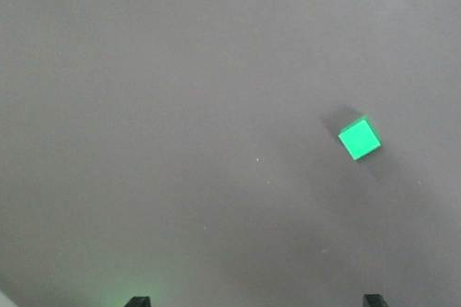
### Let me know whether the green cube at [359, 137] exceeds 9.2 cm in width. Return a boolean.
false

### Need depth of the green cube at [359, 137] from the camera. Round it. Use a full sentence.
In camera coordinates, the green cube at [359, 137] has a depth of 42 cm.

